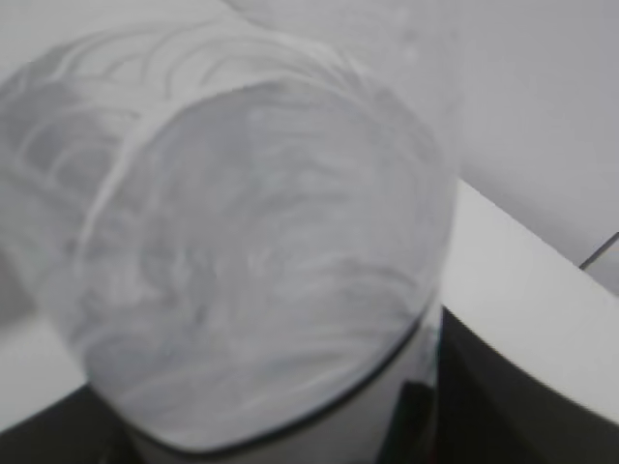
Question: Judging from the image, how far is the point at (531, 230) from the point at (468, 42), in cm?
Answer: 14.2 cm

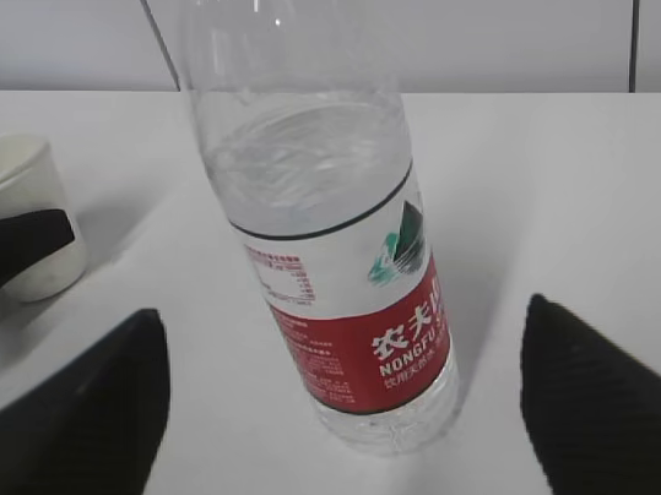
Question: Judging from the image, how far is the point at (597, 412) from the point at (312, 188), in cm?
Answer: 10.1 cm

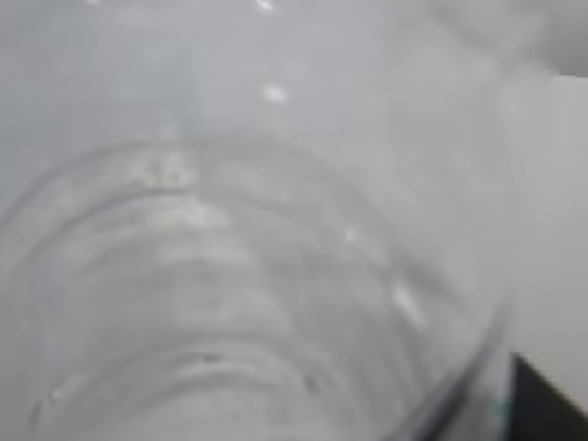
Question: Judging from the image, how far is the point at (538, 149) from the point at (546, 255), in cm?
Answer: 4.5 cm

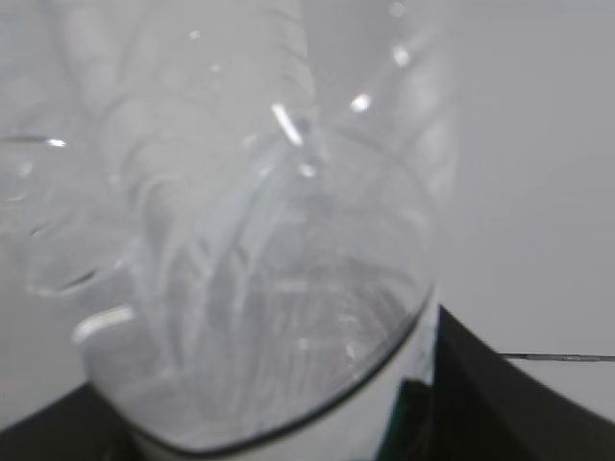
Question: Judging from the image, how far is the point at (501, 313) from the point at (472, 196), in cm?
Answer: 7.7 cm

